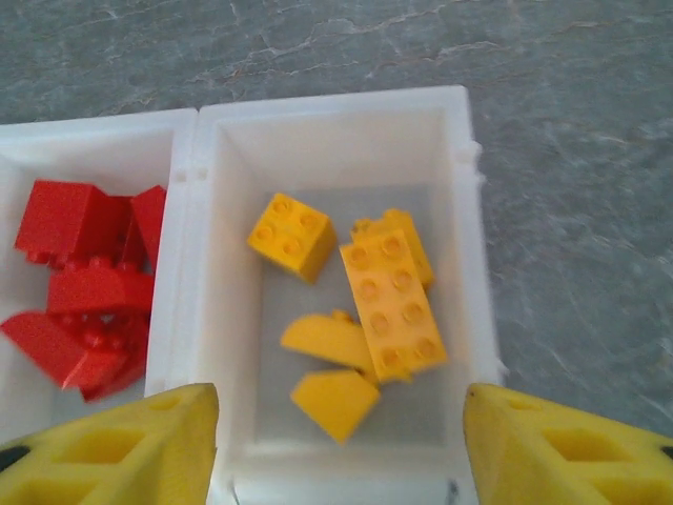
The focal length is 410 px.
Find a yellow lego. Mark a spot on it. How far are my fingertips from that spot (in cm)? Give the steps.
Where the fingertips would meet: pixel (342, 403), depth ≈ 9.3 cm
Yellow lego: pixel (296, 236), depth ≈ 20.4 cm
Ahead = object depth − fingertip depth = 20.4 − 9.3 = 11.1 cm
Right of the fingertips ≈ -2.3 cm
Down from the fingertips ≈ -4.2 cm
Total distance = √(ahead² + right² + down²) = √(11.1² + (-2.3)² + (-4.2)²) = 12.1 cm
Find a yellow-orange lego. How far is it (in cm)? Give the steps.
Pixel: (403, 337)
Opposite edges: (367, 237), (414, 371)
Apparent span = √((414 − 367)² + (371 − 237)²) = 142 px
True span ≈ 6.4 cm
Distance from the camera = focal length × true span / apparent span = 410 × 6.4 / 142 = 18.5 cm
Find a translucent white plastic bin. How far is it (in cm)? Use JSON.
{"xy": [355, 155], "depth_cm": 21.3}
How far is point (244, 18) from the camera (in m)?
0.307
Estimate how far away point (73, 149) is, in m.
0.202
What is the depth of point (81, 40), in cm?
32.1
